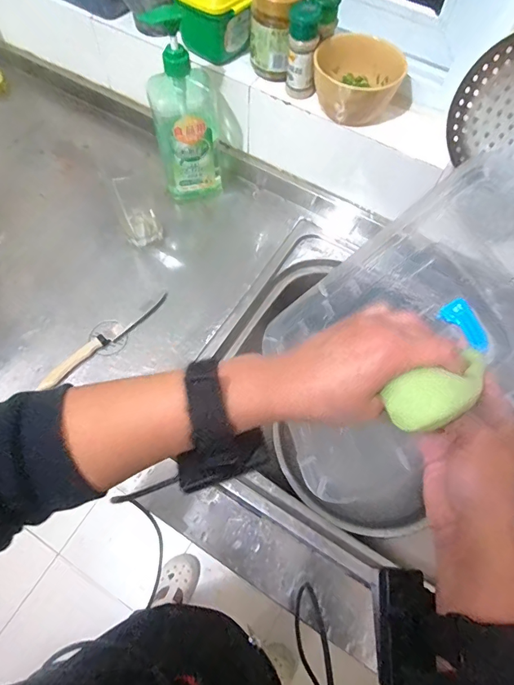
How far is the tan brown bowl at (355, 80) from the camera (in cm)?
55.2
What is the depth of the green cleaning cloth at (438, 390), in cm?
26.8
